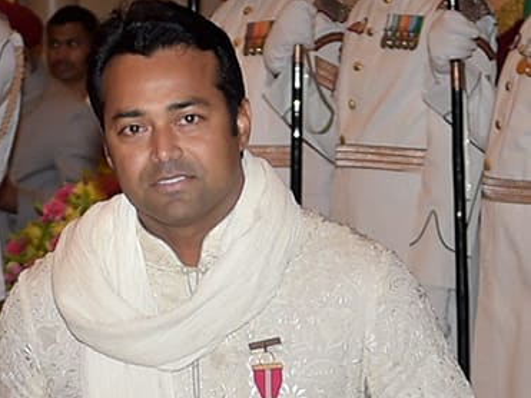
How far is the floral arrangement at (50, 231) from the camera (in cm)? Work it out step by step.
Edges: (5, 266), (111, 171)
Physical size ≈ 36.8 cm
Size in the image = sqrt((111 - 5)^2 + (266 - 171)^2) = 142 px
Focal length ≈ 2900 px
Depth = focal length * physical size / size in the image = 2900 * 36.8 / 142 = 751.5 cm
